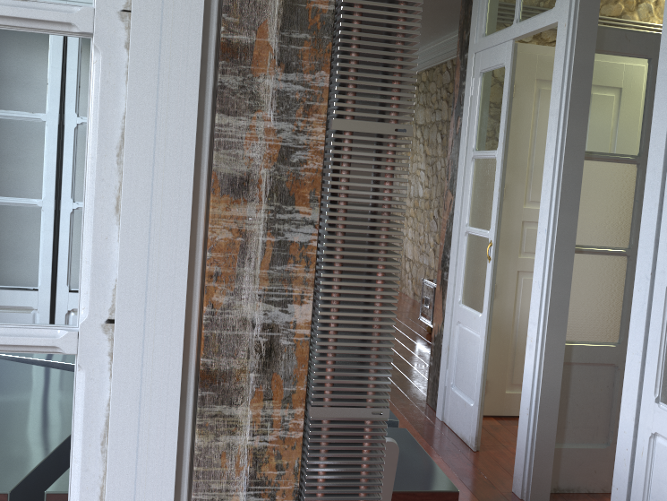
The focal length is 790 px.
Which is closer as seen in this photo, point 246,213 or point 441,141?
point 246,213

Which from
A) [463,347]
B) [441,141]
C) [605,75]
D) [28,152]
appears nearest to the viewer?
[28,152]

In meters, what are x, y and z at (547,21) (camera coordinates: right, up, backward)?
(0.99, 1.06, -3.66)

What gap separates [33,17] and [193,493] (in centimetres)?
68

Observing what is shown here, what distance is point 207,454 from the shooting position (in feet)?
3.63

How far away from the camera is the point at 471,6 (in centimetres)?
473

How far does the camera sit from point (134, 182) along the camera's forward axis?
106 cm

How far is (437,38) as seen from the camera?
342 inches

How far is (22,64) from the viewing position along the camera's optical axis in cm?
104

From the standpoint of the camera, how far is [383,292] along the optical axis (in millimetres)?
1105

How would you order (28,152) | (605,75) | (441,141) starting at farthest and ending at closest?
1. (441,141)
2. (605,75)
3. (28,152)

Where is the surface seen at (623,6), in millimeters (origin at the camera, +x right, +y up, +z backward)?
(1770, 1487, -4830)

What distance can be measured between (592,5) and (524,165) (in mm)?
1457

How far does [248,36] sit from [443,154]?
7.91 m

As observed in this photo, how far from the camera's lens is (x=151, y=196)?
107 centimetres

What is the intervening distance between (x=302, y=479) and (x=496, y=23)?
3668 millimetres

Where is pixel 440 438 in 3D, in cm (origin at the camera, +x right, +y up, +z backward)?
(60, -105, -445)

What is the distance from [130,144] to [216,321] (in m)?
0.26

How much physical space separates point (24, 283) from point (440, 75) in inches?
332

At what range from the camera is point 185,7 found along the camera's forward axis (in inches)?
41.3

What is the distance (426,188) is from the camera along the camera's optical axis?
937 cm

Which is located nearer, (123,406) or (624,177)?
(123,406)

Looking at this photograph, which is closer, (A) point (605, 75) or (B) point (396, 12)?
(B) point (396, 12)
